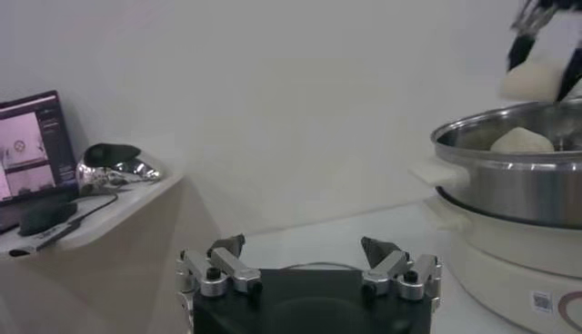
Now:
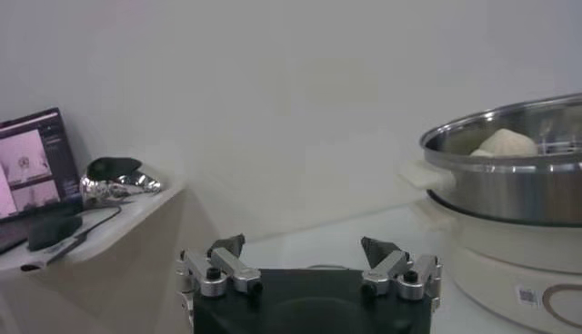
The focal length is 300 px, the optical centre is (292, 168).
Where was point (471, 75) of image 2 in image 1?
[483, 73]
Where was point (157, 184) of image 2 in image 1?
[156, 173]
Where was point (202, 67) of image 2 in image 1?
[206, 54]
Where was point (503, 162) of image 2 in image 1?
[520, 158]
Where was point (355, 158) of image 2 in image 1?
[359, 154]
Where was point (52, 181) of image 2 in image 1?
[48, 166]
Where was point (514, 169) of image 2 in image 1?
[532, 166]
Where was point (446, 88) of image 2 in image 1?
[456, 85]
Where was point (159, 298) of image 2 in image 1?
[154, 289]
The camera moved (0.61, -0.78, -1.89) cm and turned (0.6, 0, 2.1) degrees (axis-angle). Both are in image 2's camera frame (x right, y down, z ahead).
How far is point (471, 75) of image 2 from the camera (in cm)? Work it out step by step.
In image 1: (483, 73)
Lens distortion: small
Without the rotation = (483, 73) rotated by (-0.6, 0, -2.1) degrees = (479, 70)
Disparity in x = 479 - 471 = 8 px, too small to triangulate
Estimated depth: about 67.6 cm
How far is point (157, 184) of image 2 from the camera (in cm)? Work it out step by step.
In image 1: (156, 173)
Lens distortion: small
Without the rotation = (156, 173) rotated by (-0.6, 0, -2.1) degrees = (156, 181)
Disparity in y = 181 - 184 = -3 px, too small to triangulate
Estimated depth: about 69.1 cm
